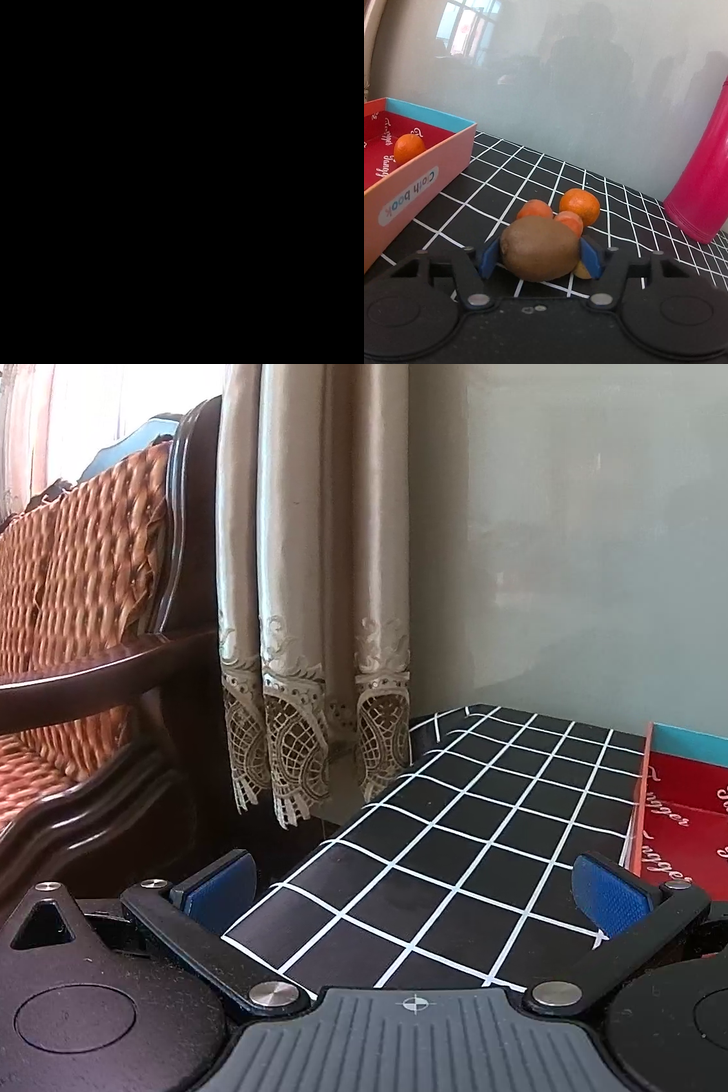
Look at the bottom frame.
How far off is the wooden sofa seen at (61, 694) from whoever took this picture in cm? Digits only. 40.6
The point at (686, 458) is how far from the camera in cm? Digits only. 33.9
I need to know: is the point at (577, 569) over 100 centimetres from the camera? No.
